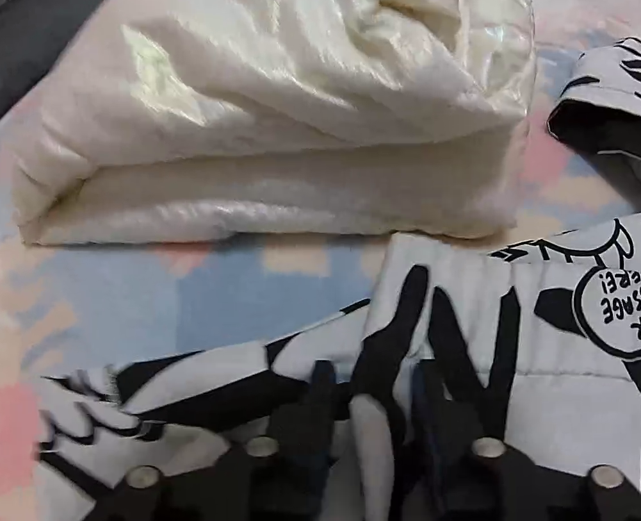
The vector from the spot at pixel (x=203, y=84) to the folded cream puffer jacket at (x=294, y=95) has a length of 30 millimetres.
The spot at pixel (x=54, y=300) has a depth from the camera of 168 millimetres.
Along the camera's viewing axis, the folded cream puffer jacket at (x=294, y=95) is 103 millimetres out.
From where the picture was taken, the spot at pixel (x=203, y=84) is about 109 millimetres away.
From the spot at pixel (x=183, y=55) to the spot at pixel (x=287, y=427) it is 113 millimetres.
